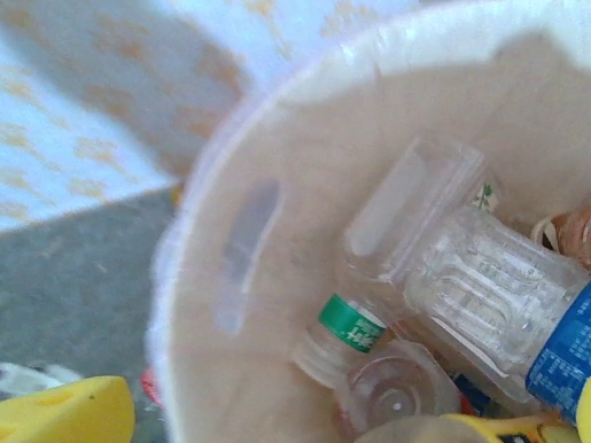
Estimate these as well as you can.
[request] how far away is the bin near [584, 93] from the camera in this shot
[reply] ~228 millimeters.
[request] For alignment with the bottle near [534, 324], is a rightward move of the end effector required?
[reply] Yes.
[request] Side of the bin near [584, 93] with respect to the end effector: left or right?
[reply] Right.
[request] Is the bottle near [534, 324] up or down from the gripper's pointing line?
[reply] Down.
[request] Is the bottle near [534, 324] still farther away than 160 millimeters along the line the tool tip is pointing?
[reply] No.
